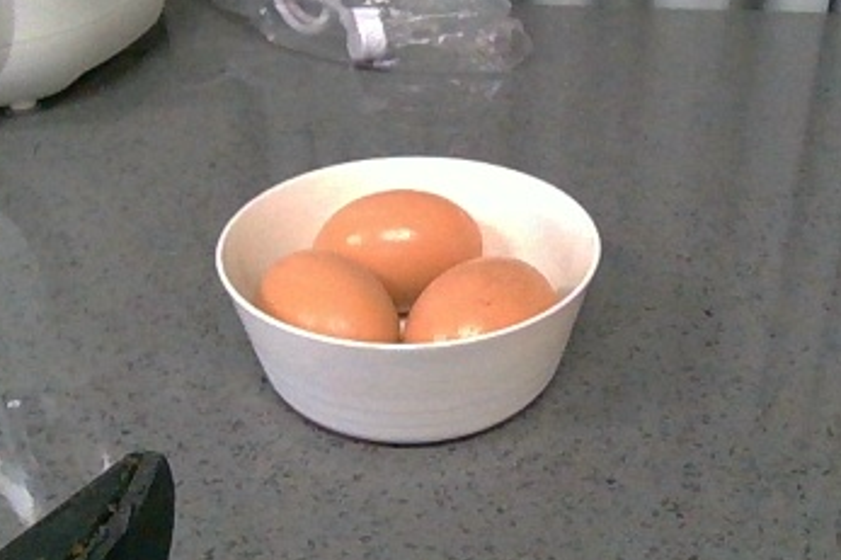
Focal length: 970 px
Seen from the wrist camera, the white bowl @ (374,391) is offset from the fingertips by 35 mm to the left.
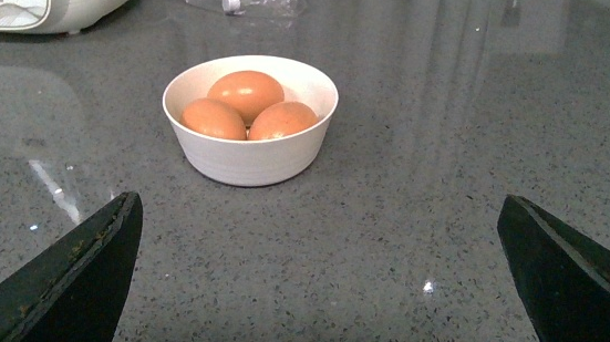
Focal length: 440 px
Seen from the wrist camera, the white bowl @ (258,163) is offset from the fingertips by 20 mm to the left.
